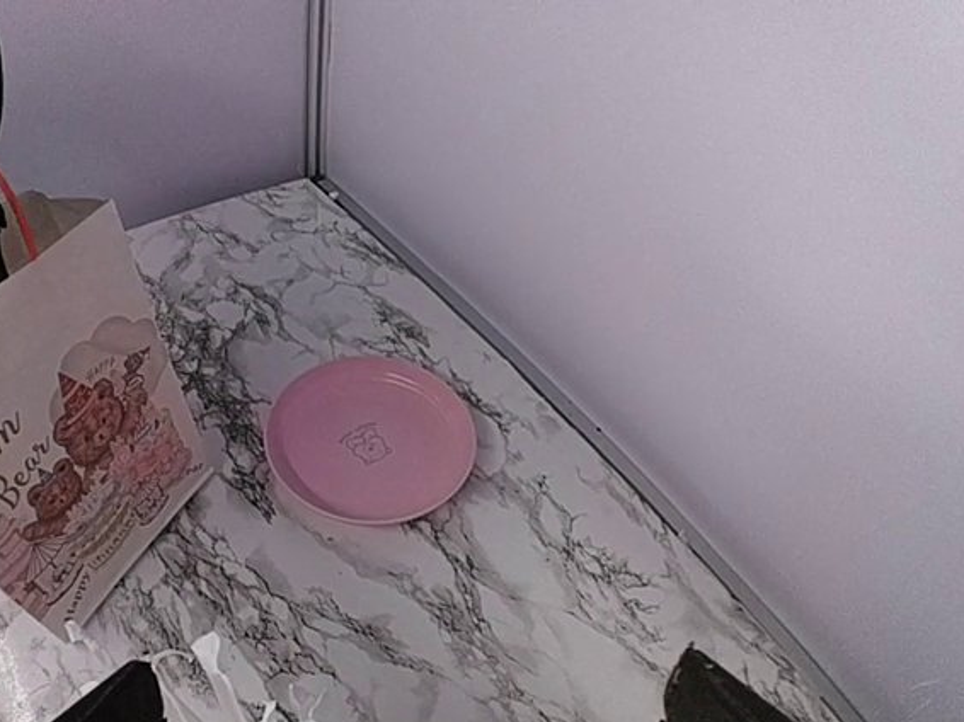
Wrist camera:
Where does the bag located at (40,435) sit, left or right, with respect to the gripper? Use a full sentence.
To line up with the bag located at (40,435), the gripper must shift left.
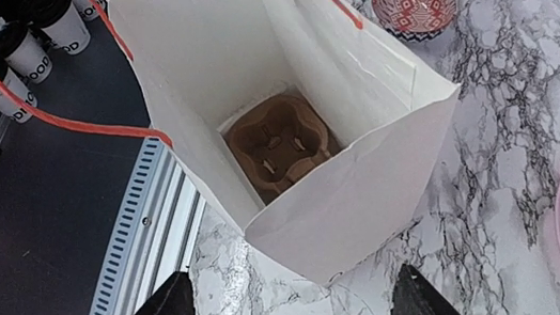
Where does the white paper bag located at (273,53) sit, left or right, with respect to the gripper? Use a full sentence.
To line up with the white paper bag located at (273,53), the gripper must shift left.
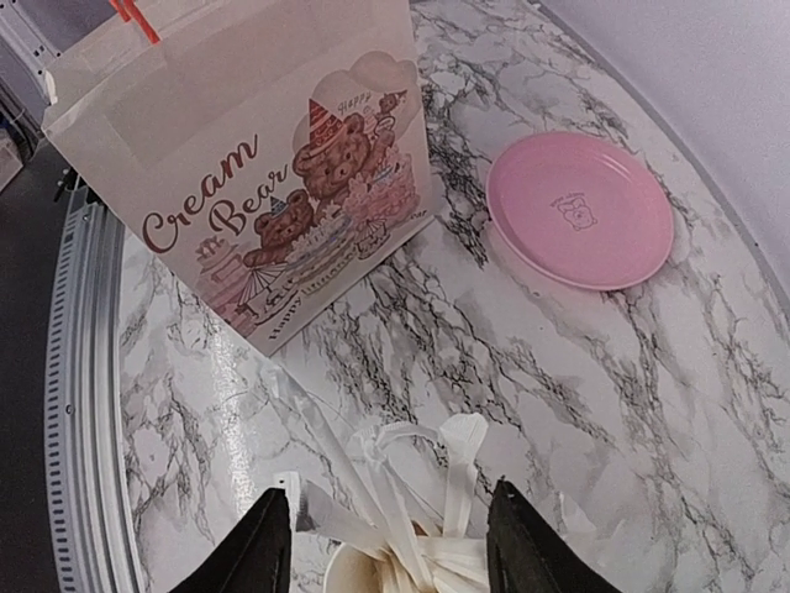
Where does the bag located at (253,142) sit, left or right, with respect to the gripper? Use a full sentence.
To line up with the bag located at (253,142), the gripper must shift left.
